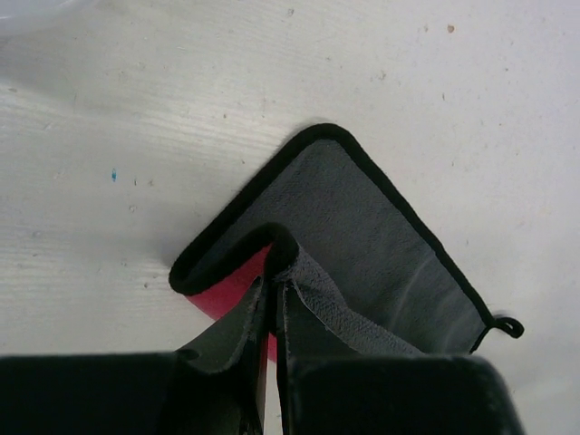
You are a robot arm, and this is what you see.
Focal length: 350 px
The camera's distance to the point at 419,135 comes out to 26.1 centimeters.
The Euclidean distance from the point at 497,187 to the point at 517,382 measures 24.5 centimeters.
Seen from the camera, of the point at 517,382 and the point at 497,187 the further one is the point at 517,382.
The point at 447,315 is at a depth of 32.0 centimeters.
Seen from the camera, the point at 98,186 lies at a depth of 17.8 centimeters.
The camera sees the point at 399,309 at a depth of 29.2 centimeters.
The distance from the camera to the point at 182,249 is 20.4 centimeters.
